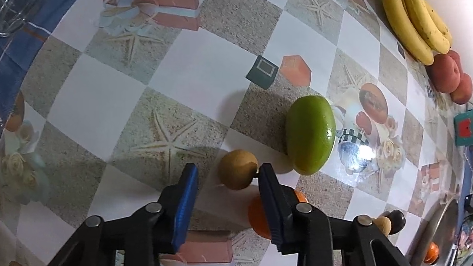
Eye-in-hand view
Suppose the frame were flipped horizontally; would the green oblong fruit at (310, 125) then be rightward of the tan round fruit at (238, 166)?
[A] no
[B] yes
A

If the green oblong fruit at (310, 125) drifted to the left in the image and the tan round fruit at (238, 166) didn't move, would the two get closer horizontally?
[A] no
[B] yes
B

